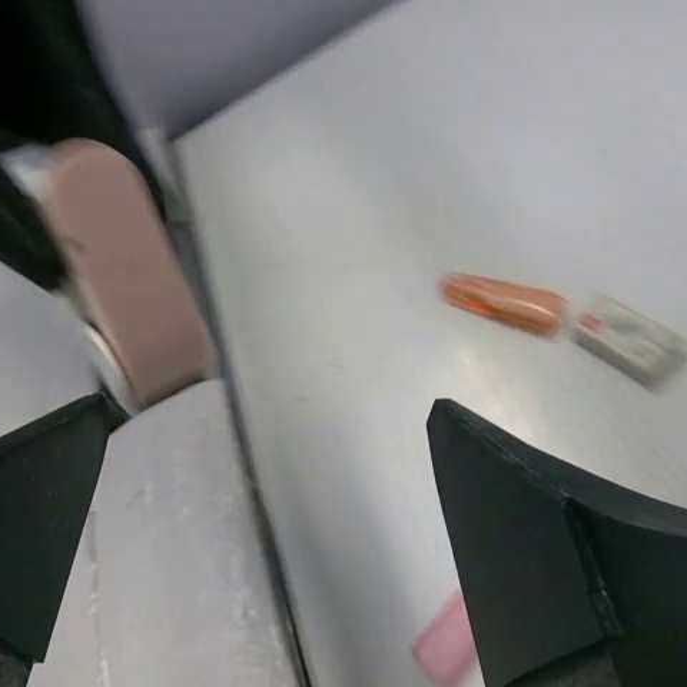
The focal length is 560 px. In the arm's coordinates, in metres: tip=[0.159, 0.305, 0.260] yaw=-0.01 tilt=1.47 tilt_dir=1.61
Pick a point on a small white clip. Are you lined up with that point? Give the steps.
Small white clip: at (631, 339)
Spot straight below the gripper: (447, 576)
Gap right in the image ≈ 0.132 m
Gap up in the image ≈ 0.119 m
Image right, in the arm's axes = (cos(yaw), sin(yaw)) = (cos(-0.01), sin(-0.01)) = (1.000, -0.010)
Image up, in the arm's axes = (-sin(yaw), cos(yaw)) = (0.010, 1.000)
Move = gap right × image right + gap up × image up = 0.132 × (1.000, -0.010) + 0.119 × (0.010, 1.000) = (0.133, 0.118) m
Target = tip + move = (0.159, 0.305) + (0.133, 0.118) = (0.292, 0.423) m
Distance to move = √(0.133² + 0.118²) = 0.178 m
Lined up (within 0.02 m)? 0.178 ≥ 0.02, so no
